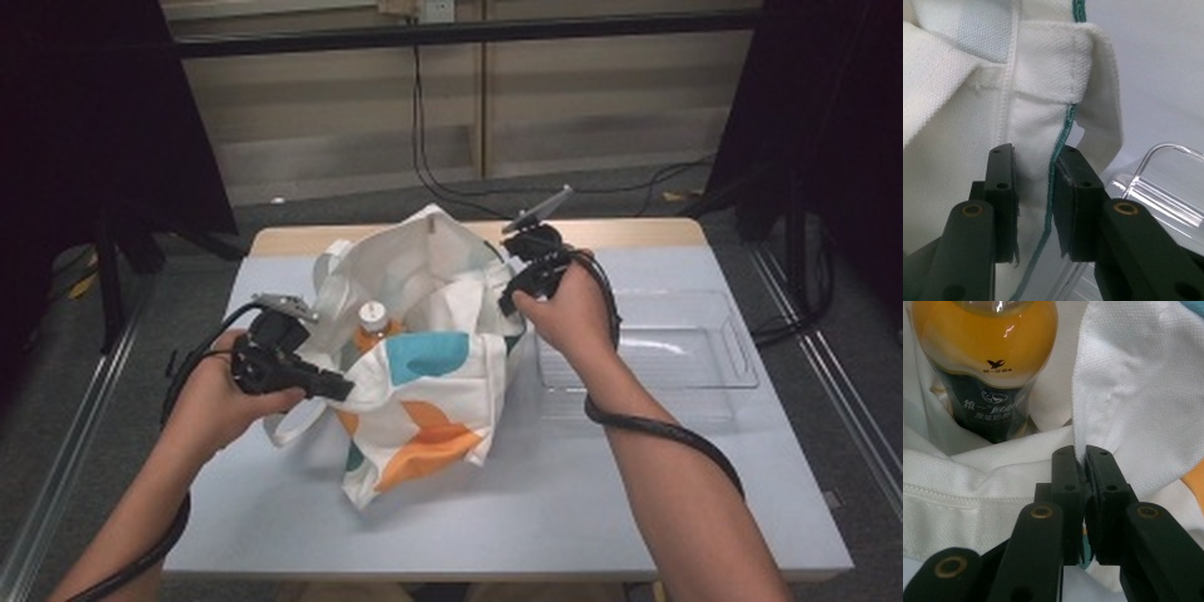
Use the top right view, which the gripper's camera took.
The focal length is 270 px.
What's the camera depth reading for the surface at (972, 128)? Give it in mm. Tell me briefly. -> Around 116 mm.
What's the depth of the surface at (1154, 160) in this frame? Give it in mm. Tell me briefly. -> I'd estimate 210 mm.
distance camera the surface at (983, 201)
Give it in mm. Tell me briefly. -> The surface at (983, 201) sits about 72 mm away.
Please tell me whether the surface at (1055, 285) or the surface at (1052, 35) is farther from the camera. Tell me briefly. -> It's the surface at (1055, 285).
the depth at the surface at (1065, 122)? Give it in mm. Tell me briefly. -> Looks like 98 mm.
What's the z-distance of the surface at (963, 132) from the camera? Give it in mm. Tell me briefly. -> Estimated at 116 mm.
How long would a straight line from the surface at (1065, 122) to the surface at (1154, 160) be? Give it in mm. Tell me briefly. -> ~131 mm
